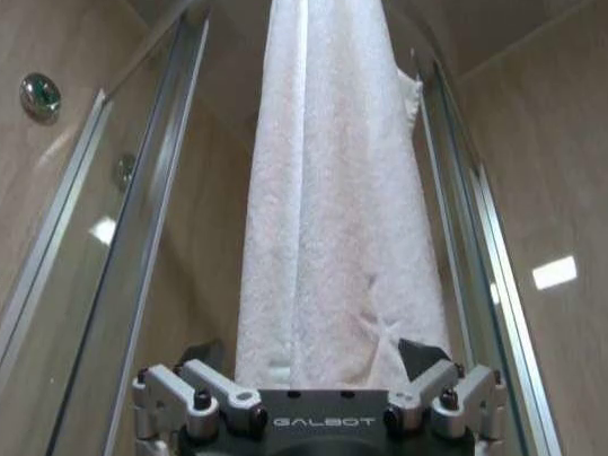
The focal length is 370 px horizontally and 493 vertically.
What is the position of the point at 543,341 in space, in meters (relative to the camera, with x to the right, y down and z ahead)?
(0.602, 0.214, 0.935)

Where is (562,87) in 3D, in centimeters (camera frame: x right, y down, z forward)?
(81.5, -33.3, 117.4)

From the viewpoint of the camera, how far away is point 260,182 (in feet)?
1.539

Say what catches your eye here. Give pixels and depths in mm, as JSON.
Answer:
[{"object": "towel", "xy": [329, 200], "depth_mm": 387}]

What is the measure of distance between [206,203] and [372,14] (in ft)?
2.899

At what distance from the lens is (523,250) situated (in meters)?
1.052

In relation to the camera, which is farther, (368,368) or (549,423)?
(549,423)

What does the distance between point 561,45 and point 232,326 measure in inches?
51.78

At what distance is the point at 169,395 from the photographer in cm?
13.3

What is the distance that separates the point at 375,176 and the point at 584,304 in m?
0.783

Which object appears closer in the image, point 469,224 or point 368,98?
point 368,98

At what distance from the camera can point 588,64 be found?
115.1 cm

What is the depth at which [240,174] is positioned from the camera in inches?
61.16

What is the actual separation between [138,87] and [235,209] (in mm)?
564

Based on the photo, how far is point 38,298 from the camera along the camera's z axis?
764 mm

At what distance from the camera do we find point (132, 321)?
1.631 ft

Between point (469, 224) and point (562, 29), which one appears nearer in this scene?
point (469, 224)

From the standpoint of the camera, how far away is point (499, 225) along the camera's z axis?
1083mm
